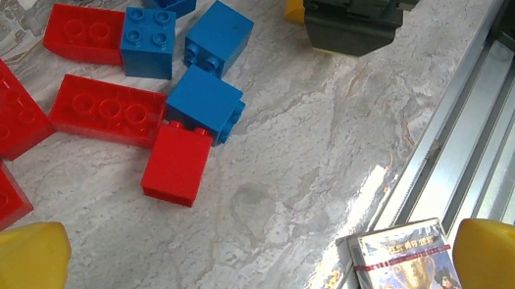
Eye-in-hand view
To bring the fingertips to the printed card located at [406, 279], the gripper must move 9.0 cm right, 12.6 cm down and 9.3 cm forward.
